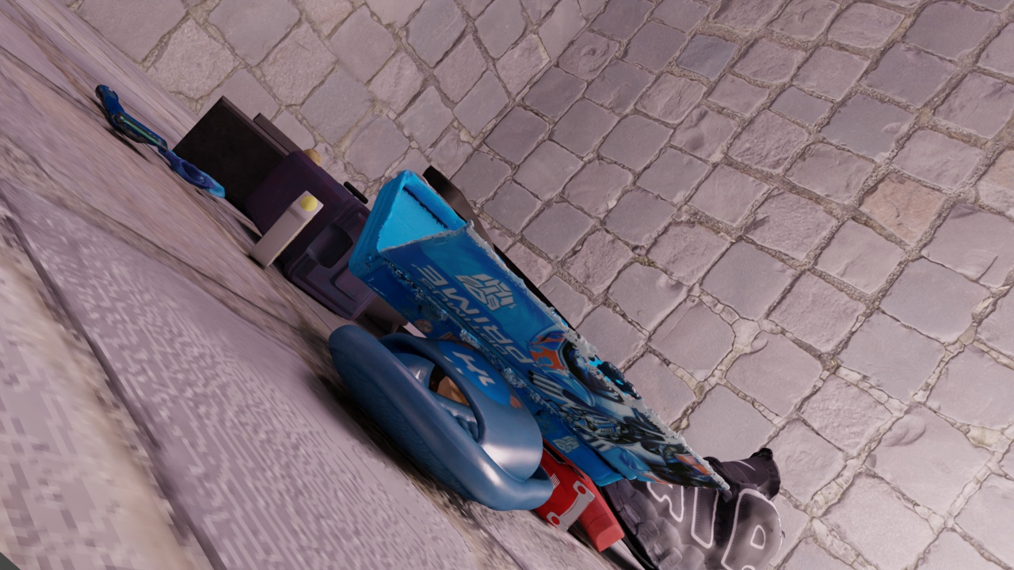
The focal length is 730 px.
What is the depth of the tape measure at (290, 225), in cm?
54.3
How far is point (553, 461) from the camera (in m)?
0.55
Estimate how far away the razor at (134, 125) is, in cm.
59.1
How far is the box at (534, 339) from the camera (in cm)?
45.1
